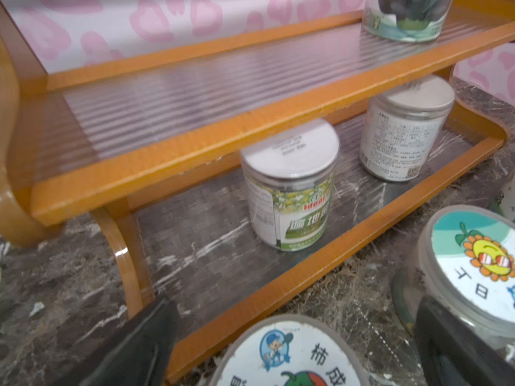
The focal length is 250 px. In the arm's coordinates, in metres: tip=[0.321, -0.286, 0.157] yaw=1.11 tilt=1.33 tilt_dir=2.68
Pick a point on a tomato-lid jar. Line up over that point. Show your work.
Tomato-lid jar: at (289, 357)
Going straight down, the gripper lands at: (293, 352)
Gap right in the picture ≈ -0.002 m
Gap up in the picture ≈ -0.002 m
Picture right, in the arm's axes = (cos(yaw), sin(yaw)) = (cos(1.11), sin(1.11)) = (0.445, 0.896)
Picture up, in the arm's axes = (-sin(yaw), cos(yaw)) = (-0.896, 0.445)
Move = gap right × picture right + gap up × picture up = -0.002 × (0.445, 0.896) + (-0.002) × (-0.896, 0.445) = (0.001, -0.003) m
Goal = tip + move = (0.321, -0.286) + (0.001, -0.003) = (0.322, -0.289) m
Distance to move = √(0.001² + (-0.003)²) = 0.003 m
Lined up before the move (within 0.02 m)? 0.003 < 0.02, so yes
